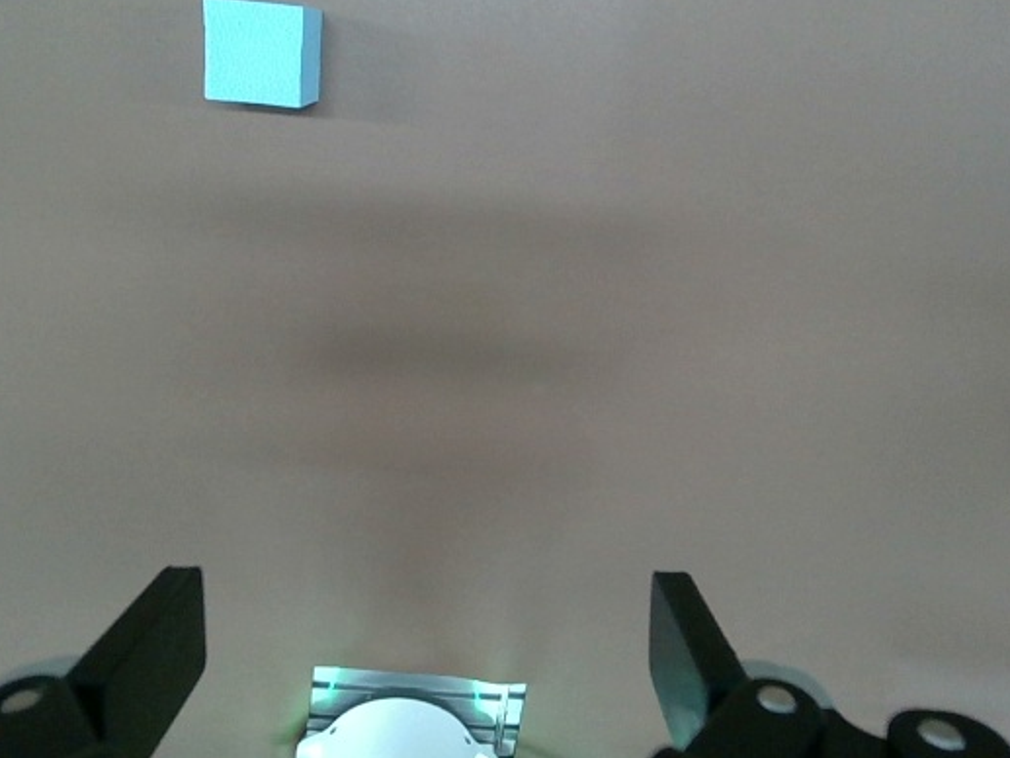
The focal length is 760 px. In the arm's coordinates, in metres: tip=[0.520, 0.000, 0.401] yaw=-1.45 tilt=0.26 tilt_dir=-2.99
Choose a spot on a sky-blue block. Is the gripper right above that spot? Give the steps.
Sky-blue block: at (262, 45)
Spot straight below the gripper: (458, 190)
Gap right in the image ≈ -0.115 m
Gap up in the image ≈ 0.104 m
Image right, in the arm's axes = (cos(yaw), sin(yaw)) = (cos(-1.45), sin(-1.45)) = (0.121, -0.993)
Image up, in the arm's axes = (-sin(yaw), cos(yaw)) = (0.993, 0.121)
Move = gap right × image right + gap up × image up = -0.115 × (0.121, -0.993) + 0.104 × (0.993, 0.121) = (0.089, 0.127) m
Target = tip + move = (0.520, 0.000) + (0.089, 0.127) = (0.609, 0.127) m
Distance to move = √(0.089² + 0.127²) = 0.155 m
Lined up (within 0.02 m)? 0.155 ≥ 0.02, so no
